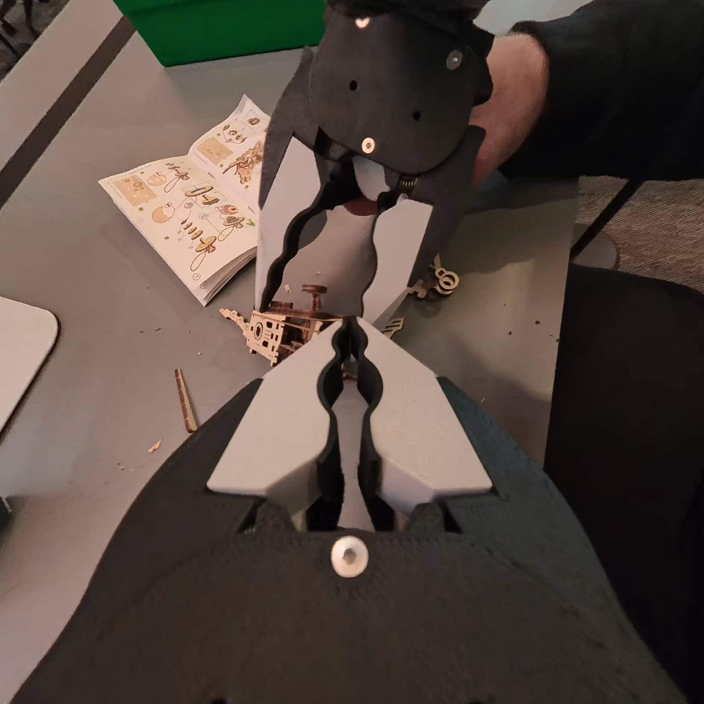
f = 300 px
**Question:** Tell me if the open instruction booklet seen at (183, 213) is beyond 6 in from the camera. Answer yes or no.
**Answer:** Yes.

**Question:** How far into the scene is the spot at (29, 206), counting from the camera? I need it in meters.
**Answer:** About 0.326 m.

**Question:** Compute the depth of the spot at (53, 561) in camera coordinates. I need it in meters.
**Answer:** About 0.200 m.

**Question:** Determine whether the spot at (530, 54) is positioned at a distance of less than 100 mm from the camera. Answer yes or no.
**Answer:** No.

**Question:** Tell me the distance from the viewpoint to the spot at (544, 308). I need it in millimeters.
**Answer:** About 198 mm.

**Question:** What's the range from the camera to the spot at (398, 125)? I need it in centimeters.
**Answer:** About 12.7 cm.

